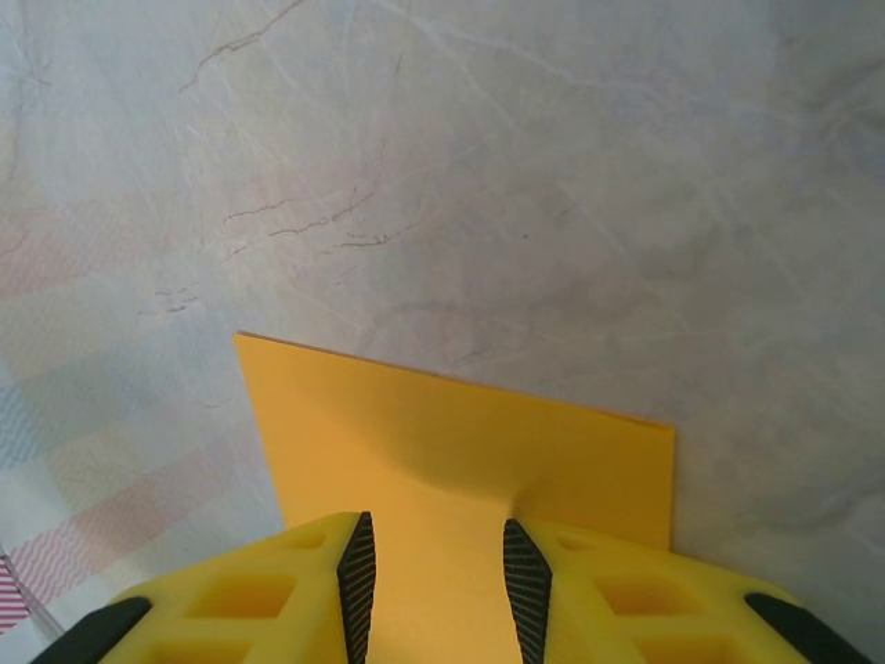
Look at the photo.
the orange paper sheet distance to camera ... 96 millimeters.
